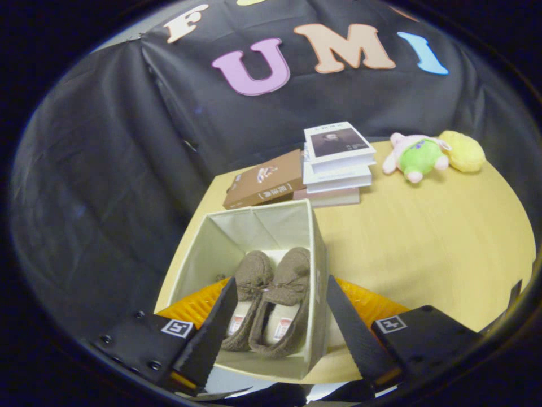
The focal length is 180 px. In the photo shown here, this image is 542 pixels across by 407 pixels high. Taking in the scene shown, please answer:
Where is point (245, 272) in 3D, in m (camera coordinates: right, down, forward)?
(-0.052, 0.151, 0.333)

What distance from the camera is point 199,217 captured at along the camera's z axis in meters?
0.665

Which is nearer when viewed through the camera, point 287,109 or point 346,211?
point 346,211

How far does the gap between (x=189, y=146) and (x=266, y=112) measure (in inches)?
17.45

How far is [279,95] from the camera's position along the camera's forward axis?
0.684 m

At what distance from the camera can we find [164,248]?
671 mm

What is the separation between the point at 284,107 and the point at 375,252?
742 millimetres

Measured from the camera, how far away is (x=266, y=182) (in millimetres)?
523

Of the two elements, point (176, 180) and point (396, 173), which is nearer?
point (396, 173)

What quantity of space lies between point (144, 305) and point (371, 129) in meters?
1.261

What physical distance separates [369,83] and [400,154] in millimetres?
433

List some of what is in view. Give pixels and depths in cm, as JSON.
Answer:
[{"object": "brown book", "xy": [263, 180], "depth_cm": 54.0}, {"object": "storage box", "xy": [257, 226], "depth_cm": 32.7}, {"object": "counter", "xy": [427, 242], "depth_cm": 27.2}]

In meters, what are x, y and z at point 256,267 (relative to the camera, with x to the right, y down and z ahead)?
(-0.029, 0.140, 0.335)

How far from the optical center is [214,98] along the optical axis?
719mm

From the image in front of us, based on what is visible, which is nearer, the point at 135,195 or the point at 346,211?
the point at 346,211

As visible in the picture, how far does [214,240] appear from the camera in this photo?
0.333 metres

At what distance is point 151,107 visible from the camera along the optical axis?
0.633m

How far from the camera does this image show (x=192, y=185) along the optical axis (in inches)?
34.70
